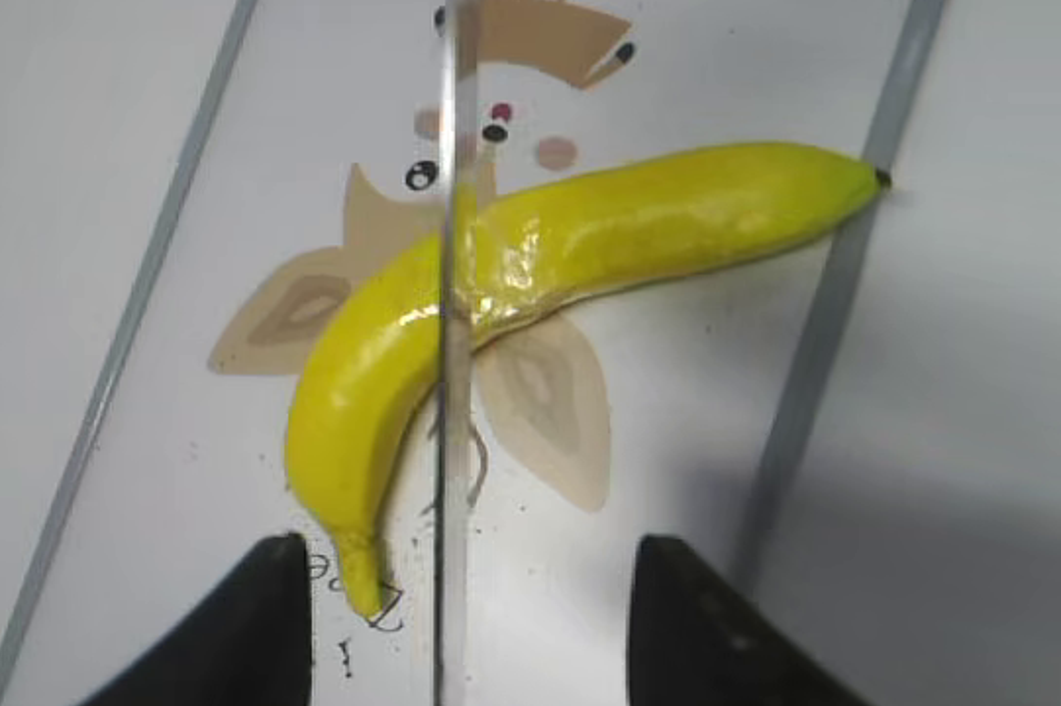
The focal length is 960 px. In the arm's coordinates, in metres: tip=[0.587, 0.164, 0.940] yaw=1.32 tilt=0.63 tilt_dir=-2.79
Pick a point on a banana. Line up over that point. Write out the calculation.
Banana: at (603, 246)
Where the gripper would land: (674, 556)
Gap right in the image ≈ -0.011 m
Gap up in the image ≈ 0.079 m
Image right, in the arm's axes = (cos(yaw), sin(yaw)) = (cos(1.32), sin(1.32)) = (0.248, 0.969)
Image up, in the arm's axes = (-sin(yaw), cos(yaw)) = (-0.969, 0.248)
Move = gap right · image right + gap up · image up = -0.011 · (0.248, 0.969) + 0.079 · (-0.969, 0.248) = (-0.079, 0.009) m
New position = tip + move = (0.587, 0.164) + (-0.079, 0.009) = (0.508, 0.173) m
Distance to move = √((-0.079)² + 0.009²) = 0.080 m
Lined up before moving (within 0.02 m)? 0.080 ≥ 0.02, so no
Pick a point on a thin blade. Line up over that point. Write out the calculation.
Thin blade: at (457, 206)
Where the gripper would land: (674, 556)
Gap right in the image ≈ -0.059 m
Gap up in the image ≈ 0.100 m
Image right, in the arm's axes = (cos(yaw), sin(yaw)) = (cos(1.32), sin(1.32)) = (0.248, 0.969)
Image up, in the arm's axes = (-sin(yaw), cos(yaw)) = (-0.969, 0.248)
Move = gap right · image right + gap up · image up = -0.059 · (0.248, 0.969) + 0.100 · (-0.969, 0.248) = (-0.112, -0.032) m
New position = tip + move = (0.587, 0.164) + (-0.112, -0.032) = (0.475, 0.132) m
Distance to move = √((-0.112)² + (-0.032)²) = 0.116 m
Lined up before moving (within 0.02 m)? 0.116 ≥ 0.02, so no
